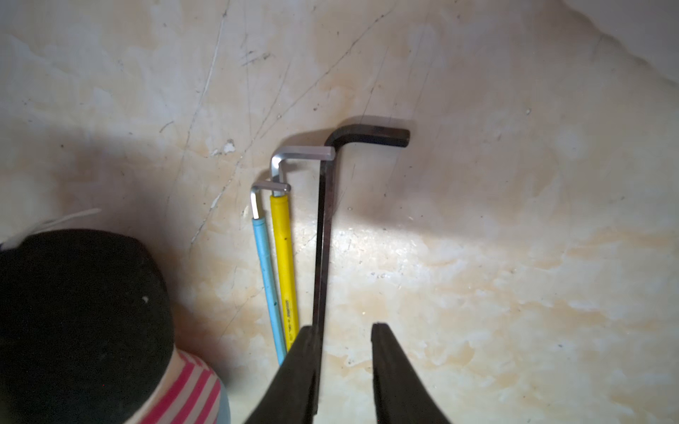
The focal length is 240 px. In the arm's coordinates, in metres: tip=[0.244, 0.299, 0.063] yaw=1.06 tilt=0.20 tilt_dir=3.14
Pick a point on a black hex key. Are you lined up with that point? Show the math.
Black hex key: pixel (321, 238)
Going straight down, the gripper lands at: (350, 270)
Offset right in the picture ≈ -0.017 m
Offset up in the picture ≈ 0.022 m
Picture right, in the arm's axes = (cos(yaw), sin(yaw)) = (cos(1.06), sin(1.06)) = (0.489, 0.872)
Picture up, in the arm's axes = (-sin(yaw), cos(yaw)) = (-0.872, 0.489)
Move = offset right × picture right + offset up × picture up = -0.017 × (0.489, 0.872) + 0.022 × (-0.872, 0.489) = (-0.027, -0.004) m
Goal = tip + move = (0.244, 0.299) + (-0.027, -0.004) = (0.217, 0.295) m
Length of the move = √((-0.027)² + (-0.004)²) = 0.027 m
Lined up (within 0.02 m)? 0.027 ≥ 0.02, so no
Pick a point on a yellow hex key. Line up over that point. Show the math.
Yellow hex key: pixel (285, 257)
Going straight down, the gripper lands at: (350, 270)
Offset right in the picture ≈ -0.038 m
Offset up in the picture ≈ 0.009 m
Picture right, in the arm's axes = (cos(yaw), sin(yaw)) = (cos(1.06), sin(1.06)) = (0.489, 0.872)
Picture up, in the arm's axes = (-sin(yaw), cos(yaw)) = (-0.872, 0.489)
Move = offset right × picture right + offset up × picture up = -0.038 × (0.489, 0.872) + 0.009 × (-0.872, 0.489) = (-0.026, -0.029) m
Goal = tip + move = (0.244, 0.299) + (-0.026, -0.029) = (0.218, 0.270) m
Length of the move = √((-0.026)² + (-0.029)²) = 0.039 m
Lined up before moving (within 0.02 m)? 0.039 ≥ 0.02, so no
